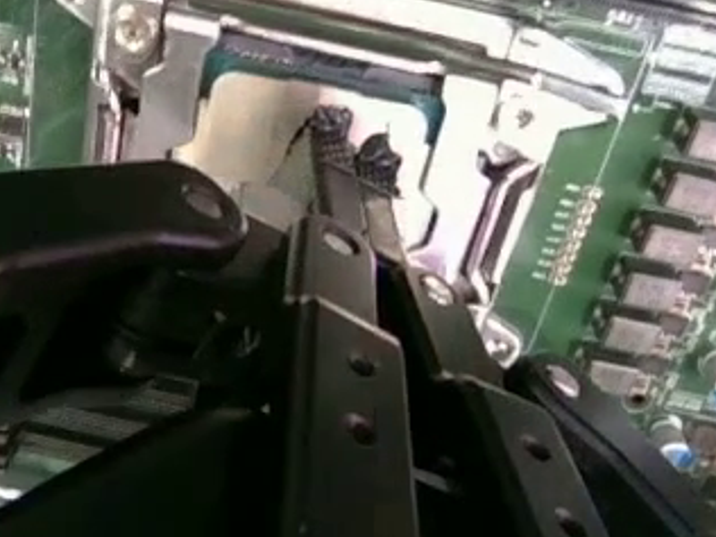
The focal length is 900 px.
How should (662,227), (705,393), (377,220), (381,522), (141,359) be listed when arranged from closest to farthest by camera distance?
(381,522) < (141,359) < (377,220) < (662,227) < (705,393)

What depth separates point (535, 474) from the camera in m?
0.09

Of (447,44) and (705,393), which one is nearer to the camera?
(447,44)

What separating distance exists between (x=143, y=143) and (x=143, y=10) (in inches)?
0.95

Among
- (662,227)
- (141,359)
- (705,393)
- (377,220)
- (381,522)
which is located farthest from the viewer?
(705,393)

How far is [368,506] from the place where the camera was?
0.07 m

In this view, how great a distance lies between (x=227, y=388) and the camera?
10.7 cm

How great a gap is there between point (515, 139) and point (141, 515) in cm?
11.1

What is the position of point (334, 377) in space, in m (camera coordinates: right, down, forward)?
(-0.002, 0.011, 0.088)

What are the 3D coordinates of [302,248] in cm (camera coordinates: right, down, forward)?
(-0.7, -0.3, 11.3)

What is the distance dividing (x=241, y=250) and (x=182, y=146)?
5.4cm

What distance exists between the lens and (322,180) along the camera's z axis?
140 mm

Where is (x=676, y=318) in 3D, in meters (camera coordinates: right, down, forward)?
(0.062, 0.010, 0.186)

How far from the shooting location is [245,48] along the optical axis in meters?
0.15

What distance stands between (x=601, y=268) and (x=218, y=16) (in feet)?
0.29

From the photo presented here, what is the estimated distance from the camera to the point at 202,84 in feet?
0.51

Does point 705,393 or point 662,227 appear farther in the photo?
point 705,393

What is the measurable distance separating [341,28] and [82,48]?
0.156 ft

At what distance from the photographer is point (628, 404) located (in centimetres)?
19.7

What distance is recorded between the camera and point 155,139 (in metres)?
0.16

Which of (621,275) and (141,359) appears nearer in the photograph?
(141,359)

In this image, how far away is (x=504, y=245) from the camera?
0.17 meters
